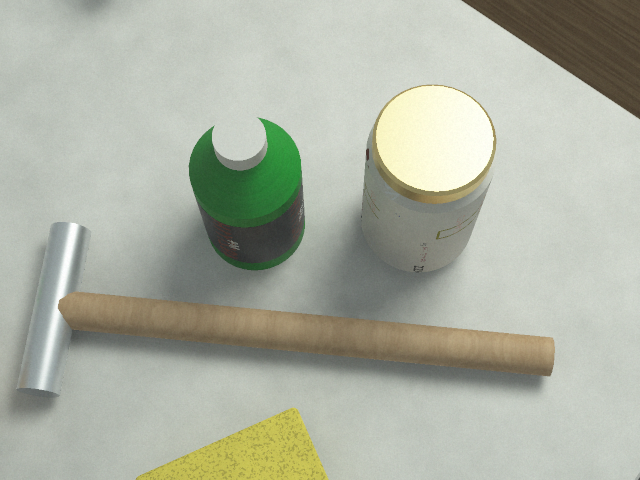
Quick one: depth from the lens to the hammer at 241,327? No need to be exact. ~63 cm
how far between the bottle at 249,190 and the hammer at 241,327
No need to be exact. ~10 cm
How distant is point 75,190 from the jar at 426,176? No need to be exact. ~27 cm
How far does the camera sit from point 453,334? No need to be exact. ~63 cm
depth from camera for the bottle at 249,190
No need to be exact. ~57 cm
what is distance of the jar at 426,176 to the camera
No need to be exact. ~55 cm
